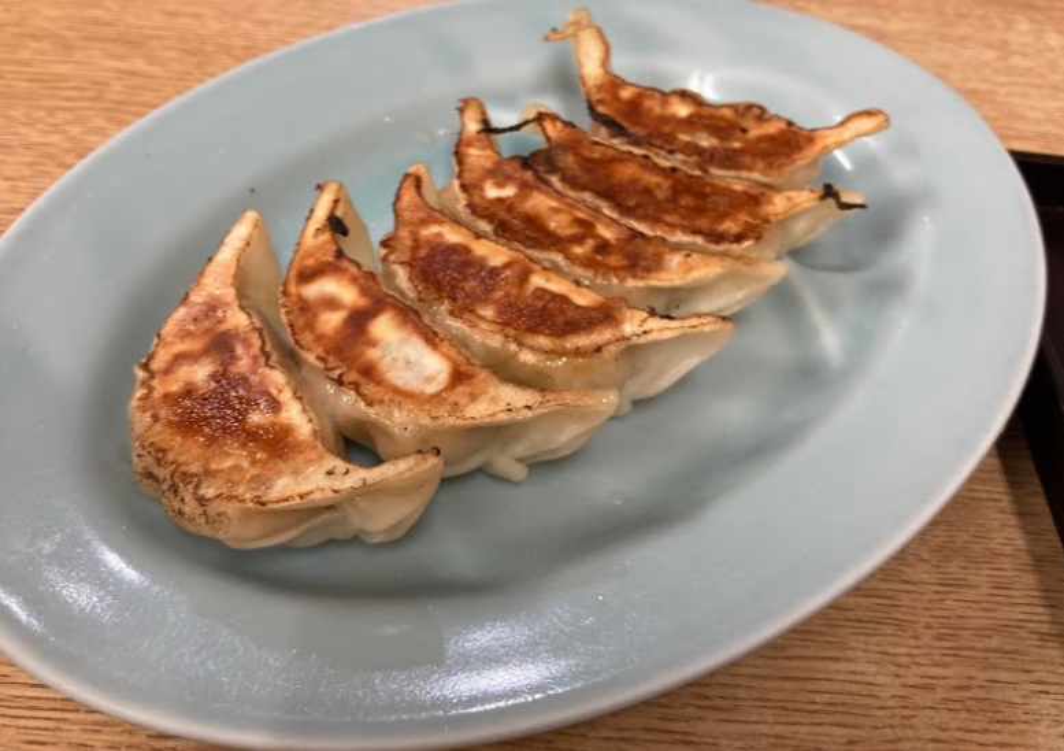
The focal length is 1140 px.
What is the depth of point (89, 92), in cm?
34.1
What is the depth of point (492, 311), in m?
0.25
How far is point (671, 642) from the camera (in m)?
0.21
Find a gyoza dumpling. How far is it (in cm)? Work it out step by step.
Position in the image: (533, 310)
Edge pixels: (382, 241), (681, 376)
Size in the image = sqrt((681 - 382)^2 + (376 - 241)^2) = 328 px
Actual size ≈ 7.3 cm
Depth = focal length * actual size / size in the image = 1140 * 7.3 / 328 = 25.4 cm
